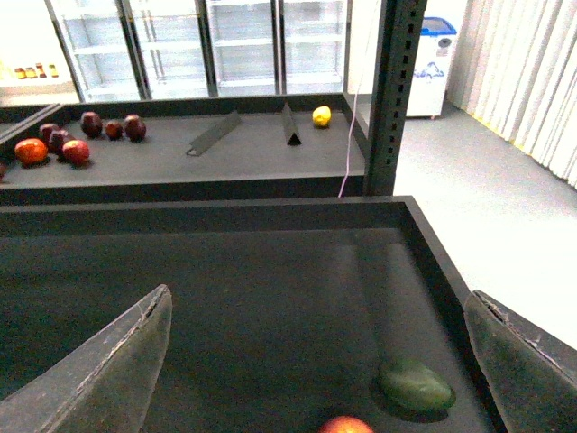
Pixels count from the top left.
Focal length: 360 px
farther of the spot at (x=302, y=130) and the spot at (x=397, y=53): spot at (x=302, y=130)
estimated 3D distance, the spot at (x=241, y=400) to the spot at (x=102, y=378) (cm): 47
which nearer the spot at (x=102, y=378) vs the spot at (x=241, y=400): spot at (x=102, y=378)
the spot at (x=325, y=251) camera distance (cm): 75
